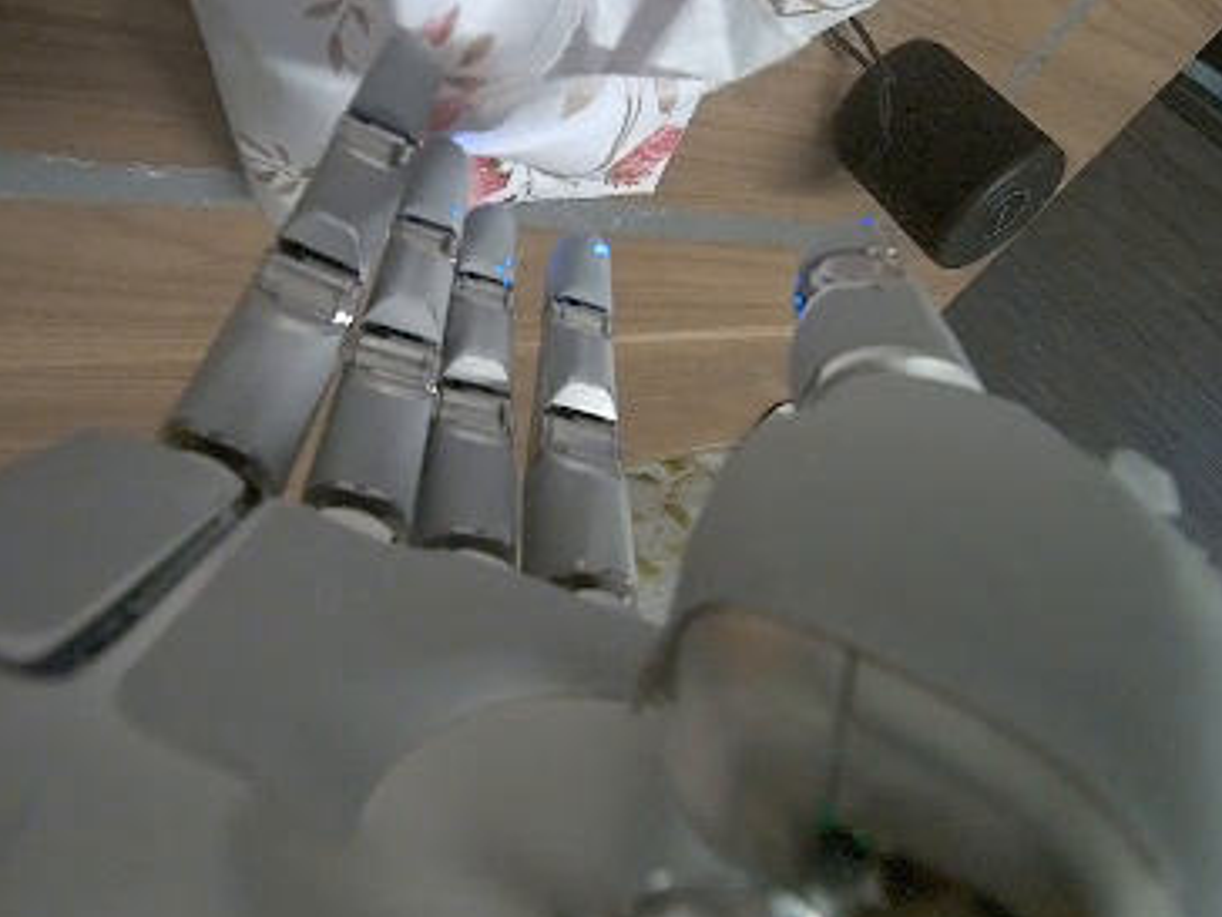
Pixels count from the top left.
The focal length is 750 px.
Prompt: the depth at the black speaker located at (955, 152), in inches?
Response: about 15.5 inches

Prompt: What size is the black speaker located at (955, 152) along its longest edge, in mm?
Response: about 120 millimetres

